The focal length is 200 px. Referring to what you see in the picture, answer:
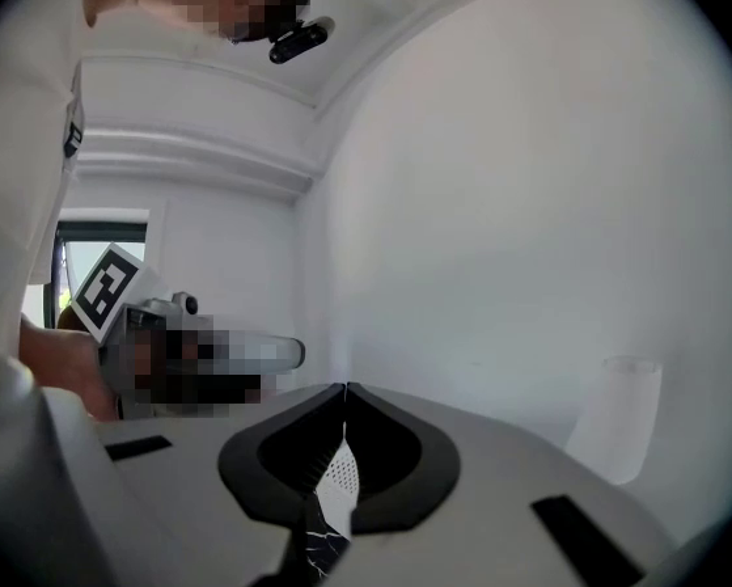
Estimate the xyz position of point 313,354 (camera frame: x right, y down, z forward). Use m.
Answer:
(-0.343, 0.406, 1.251)

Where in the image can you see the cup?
[620, 416]

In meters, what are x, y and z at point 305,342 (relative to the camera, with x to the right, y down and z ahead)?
(-0.419, 0.347, 1.327)

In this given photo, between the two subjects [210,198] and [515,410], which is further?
[210,198]

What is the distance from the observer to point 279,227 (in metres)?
1.408

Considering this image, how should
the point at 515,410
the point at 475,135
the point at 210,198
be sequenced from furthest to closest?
the point at 210,198
the point at 475,135
the point at 515,410

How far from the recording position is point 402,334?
735mm

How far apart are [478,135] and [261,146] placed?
40.92 inches

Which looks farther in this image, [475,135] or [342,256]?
[342,256]

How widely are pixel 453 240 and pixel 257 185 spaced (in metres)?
1.321

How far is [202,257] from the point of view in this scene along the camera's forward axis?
1.035 metres

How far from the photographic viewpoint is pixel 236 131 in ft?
3.602

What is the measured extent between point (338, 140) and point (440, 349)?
127.0 cm

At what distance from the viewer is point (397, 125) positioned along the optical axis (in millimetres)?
709

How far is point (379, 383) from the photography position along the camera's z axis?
823 mm

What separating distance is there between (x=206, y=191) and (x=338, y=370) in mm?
1474

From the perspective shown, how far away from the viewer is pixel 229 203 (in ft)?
3.766

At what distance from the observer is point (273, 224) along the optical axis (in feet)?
4.504
